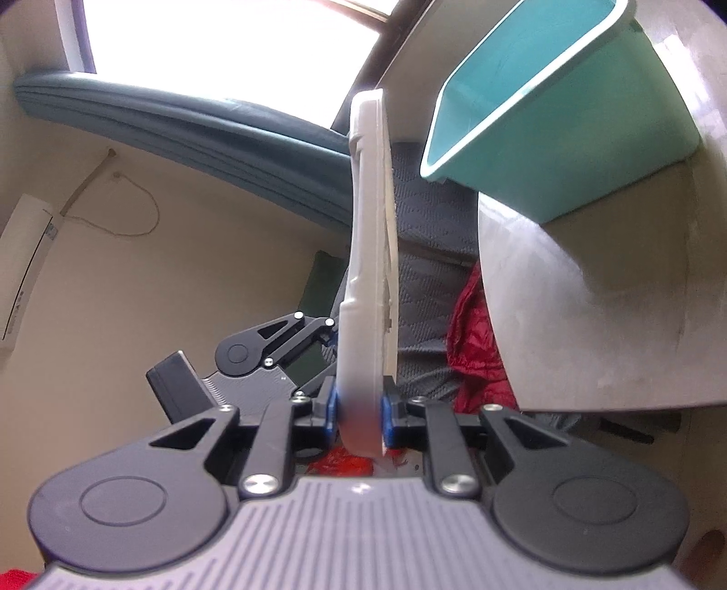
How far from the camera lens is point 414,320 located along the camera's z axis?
3.015ft

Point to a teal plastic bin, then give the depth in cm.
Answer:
(545,113), 22.7 cm

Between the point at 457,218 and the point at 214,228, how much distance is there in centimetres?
126.2

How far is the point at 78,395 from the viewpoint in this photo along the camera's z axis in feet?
4.120

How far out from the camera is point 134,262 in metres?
1.463

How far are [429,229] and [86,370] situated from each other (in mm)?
1726

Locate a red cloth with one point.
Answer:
[477,354]

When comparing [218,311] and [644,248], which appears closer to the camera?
[644,248]

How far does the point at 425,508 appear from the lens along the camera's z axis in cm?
4.9

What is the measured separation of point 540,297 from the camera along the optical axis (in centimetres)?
33.4

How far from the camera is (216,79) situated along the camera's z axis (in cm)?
111.6

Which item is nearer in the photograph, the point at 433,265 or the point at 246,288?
the point at 433,265

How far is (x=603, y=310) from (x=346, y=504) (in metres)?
0.297

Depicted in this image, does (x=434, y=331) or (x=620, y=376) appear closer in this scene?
(x=620, y=376)

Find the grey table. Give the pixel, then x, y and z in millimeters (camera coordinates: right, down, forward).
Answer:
(613, 317), at (222, 11, 234)

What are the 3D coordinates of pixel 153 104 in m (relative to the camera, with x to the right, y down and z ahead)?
(-0.759, -0.745, 0.920)

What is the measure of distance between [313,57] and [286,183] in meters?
0.499

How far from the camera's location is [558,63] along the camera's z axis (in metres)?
0.173

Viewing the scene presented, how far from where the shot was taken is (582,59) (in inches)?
6.34

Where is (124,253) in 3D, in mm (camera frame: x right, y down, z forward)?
(-1218, -265, 1445)
